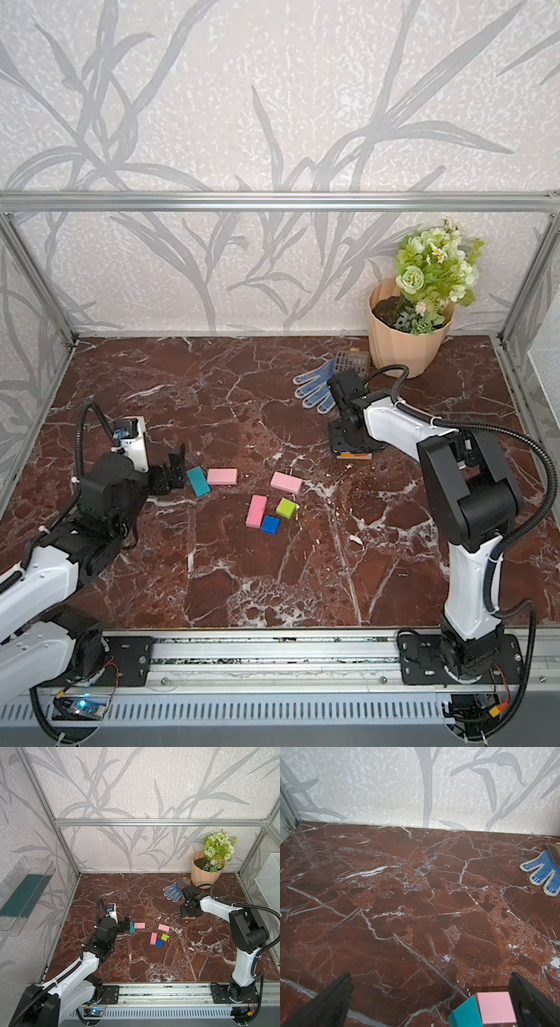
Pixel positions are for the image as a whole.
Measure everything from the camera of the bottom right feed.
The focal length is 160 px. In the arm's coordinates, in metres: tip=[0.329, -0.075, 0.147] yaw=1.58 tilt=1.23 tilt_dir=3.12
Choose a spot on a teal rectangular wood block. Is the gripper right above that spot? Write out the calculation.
Teal rectangular wood block: at (466, 1017)
Spot straight below the gripper: (420, 1019)
Offset right in the image ≈ 0.049 m
Offset up in the image ≈ -0.002 m
Image right, in the arm's axes = (cos(yaw), sin(yaw)) = (cos(1.58), sin(1.58)) = (-0.009, 1.000)
Image up, in the arm's axes = (-sin(yaw), cos(yaw)) = (-1.000, -0.009)
Move = offset right · image right + offset up · image up = 0.049 · (-0.009, 1.000) + (-0.002) · (-1.000, -0.009) = (0.002, 0.049) m
Goal = tip + move = (0.329, -0.075) + (0.002, 0.049) = (0.331, -0.026) m
Distance to move = √(0.002² + 0.049²) = 0.049 m
Lined up (within 0.02 m)? 0.049 ≥ 0.02, so no
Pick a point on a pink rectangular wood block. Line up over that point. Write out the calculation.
Pink rectangular wood block: at (495, 1007)
Spot straight below the gripper: (420, 1019)
Offset right in the image ≈ 0.090 m
Offset up in the image ≈ 0.009 m
Image right, in the arm's axes = (cos(yaw), sin(yaw)) = (cos(1.58), sin(1.58)) = (-0.009, 1.000)
Image up, in the arm's axes = (-sin(yaw), cos(yaw)) = (-1.000, -0.009)
Move = offset right · image right + offset up · image up = 0.090 · (-0.009, 1.000) + 0.009 · (-1.000, -0.009) = (-0.010, 0.090) m
Goal = tip + move = (0.329, -0.075) + (-0.010, 0.090) = (0.319, 0.015) m
Distance to move = √((-0.010)² + 0.090²) = 0.091 m
Lined up to begin with (within 0.02 m)? 0.091 ≥ 0.02, so no
